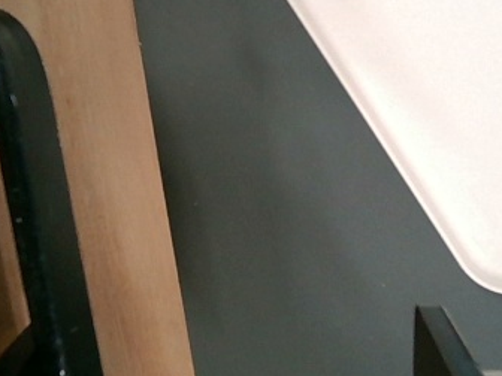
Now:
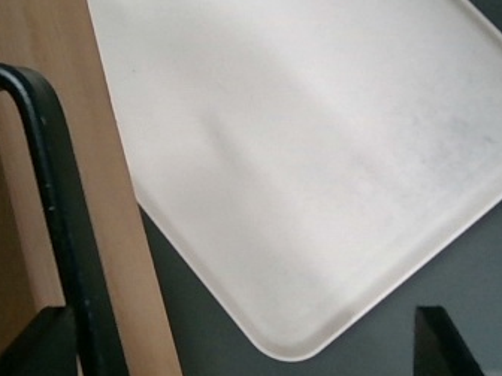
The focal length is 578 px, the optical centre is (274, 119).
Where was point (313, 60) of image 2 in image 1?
out of view
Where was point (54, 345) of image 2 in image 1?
on the gripper
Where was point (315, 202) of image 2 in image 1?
out of view
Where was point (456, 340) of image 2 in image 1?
on the gripper
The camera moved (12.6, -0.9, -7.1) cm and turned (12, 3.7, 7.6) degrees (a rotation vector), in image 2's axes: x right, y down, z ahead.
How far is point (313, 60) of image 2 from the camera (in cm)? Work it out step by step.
In image 1: out of view, so can't triangulate
Depth: about 41.1 cm
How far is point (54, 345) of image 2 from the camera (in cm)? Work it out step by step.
In image 1: it moves with the camera, so can't triangulate
Depth: about 12.9 cm
